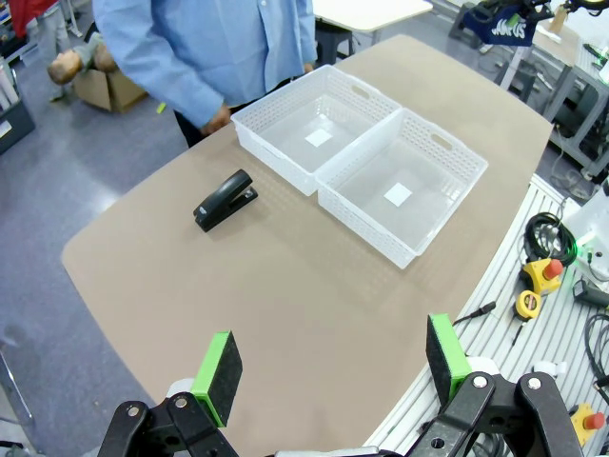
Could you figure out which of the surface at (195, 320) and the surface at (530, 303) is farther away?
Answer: surface at (530, 303)
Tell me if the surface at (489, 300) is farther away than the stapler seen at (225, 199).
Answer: yes
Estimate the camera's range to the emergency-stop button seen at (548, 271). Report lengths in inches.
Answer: 25.3
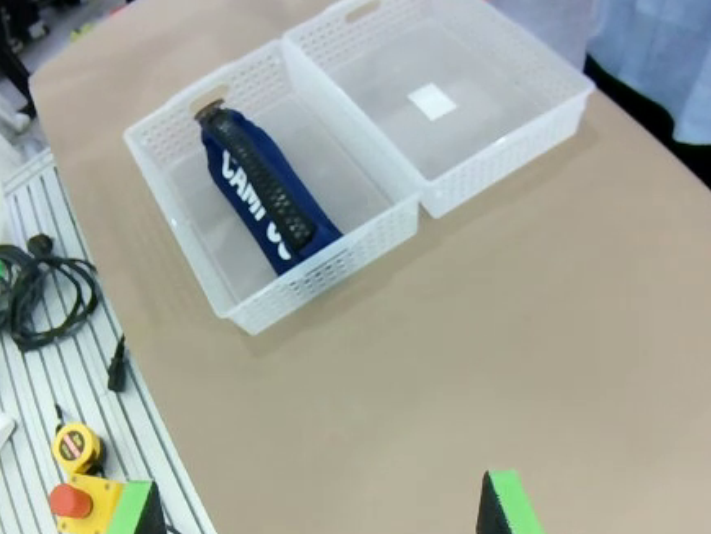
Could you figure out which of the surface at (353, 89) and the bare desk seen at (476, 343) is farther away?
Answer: surface at (353, 89)
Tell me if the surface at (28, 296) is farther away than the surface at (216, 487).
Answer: yes
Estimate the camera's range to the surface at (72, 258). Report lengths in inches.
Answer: 32.7
